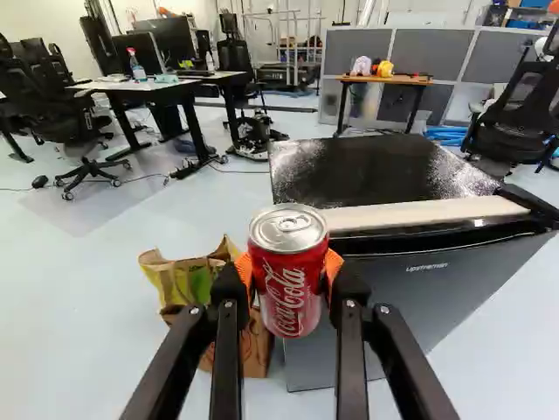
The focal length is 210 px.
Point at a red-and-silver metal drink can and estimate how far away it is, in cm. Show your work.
Position in the image: (295, 297)
Edges: (252, 270), (322, 270)
Apparent size = 322 - 252 = 70 px
Physical size ~ 4.9 cm
Distance = focal length * physical size / apparent size = 210 * 4.9 / 70 = 14.7 cm
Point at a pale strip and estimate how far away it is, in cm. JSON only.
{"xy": [342, 219], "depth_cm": 33.3}
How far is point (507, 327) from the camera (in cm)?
95.1
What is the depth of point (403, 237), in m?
0.315
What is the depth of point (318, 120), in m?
3.352
